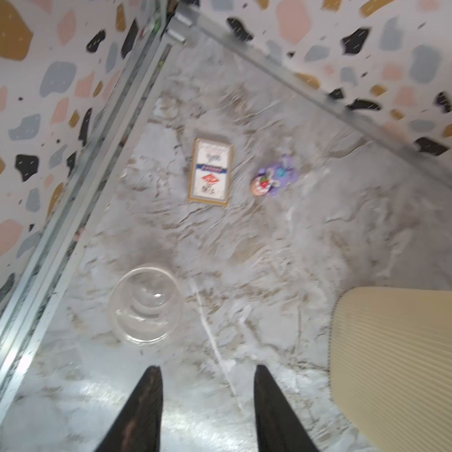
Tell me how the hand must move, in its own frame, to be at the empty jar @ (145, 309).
left: 9.2cm, then down: 16.6cm, then forward: 21.7cm
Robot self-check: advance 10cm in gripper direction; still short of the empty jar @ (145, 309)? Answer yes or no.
yes
